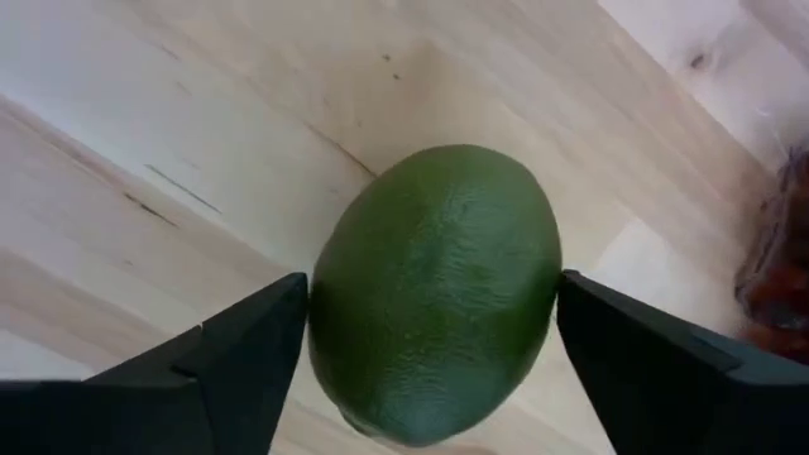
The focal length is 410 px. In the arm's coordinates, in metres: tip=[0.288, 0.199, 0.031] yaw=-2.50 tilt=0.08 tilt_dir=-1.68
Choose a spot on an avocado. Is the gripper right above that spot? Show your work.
Avocado: pixel (437, 291)
Spot straight below the gripper: (441, 295)
Error right in the picture ~ -0.002 m
Error up in the picture ~ 0.007 m
Picture right, in the arm's axes = (cos(yaw), sin(yaw)) = (cos(-2.50), sin(-2.50)) = (-0.801, -0.598)
Picture up, in the arm's axes = (-sin(yaw), cos(yaw)) = (0.598, -0.801)
Move = error right * picture right + error up * picture up = -0.002 * (-0.801, -0.598) + 0.007 * (0.598, -0.801) = (0.006, -0.004) m
Goal = tip + move = (0.288, 0.199) + (0.006, -0.004) = (0.294, 0.195) m
Distance to move = sqrt(0.006**2 + (-0.004)**2) = 0.007 m
Lined up (within 0.02 m)? 0.007 < 0.02, so yes
